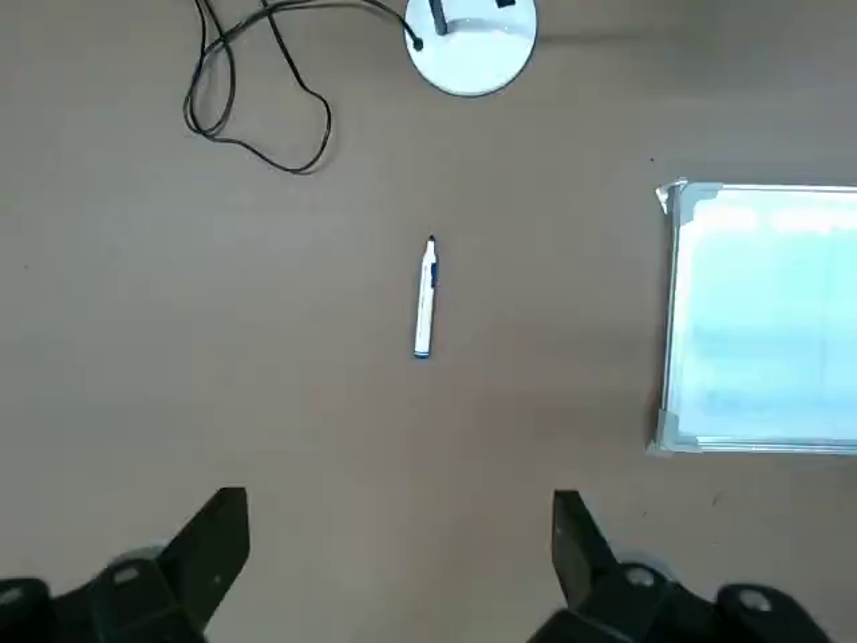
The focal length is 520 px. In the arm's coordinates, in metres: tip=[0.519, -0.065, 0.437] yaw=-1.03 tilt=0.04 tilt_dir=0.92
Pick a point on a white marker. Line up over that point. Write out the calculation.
White marker: at (425, 298)
Where the gripper would land: (436, 339)
Offset right in the image ≈ -0.012 m
Offset up in the image ≈ 0.048 m
Image right, in the arm's axes = (cos(yaw), sin(yaw)) = (cos(-1.03), sin(-1.03)) = (0.515, -0.857)
Image up, in the arm's axes = (-sin(yaw), cos(yaw)) = (0.857, 0.515)
Move = offset right * image right + offset up * image up = -0.012 * (0.515, -0.857) + 0.048 * (0.857, 0.515) = (0.035, 0.035) m
Goal = tip + move = (0.519, -0.065) + (0.035, 0.035) = (0.554, -0.030) m
Distance to move = sqrt(0.035^2 + 0.035^2) = 0.049 m
Lined up already (within 0.02 m)? 0.049 >= 0.02, so no
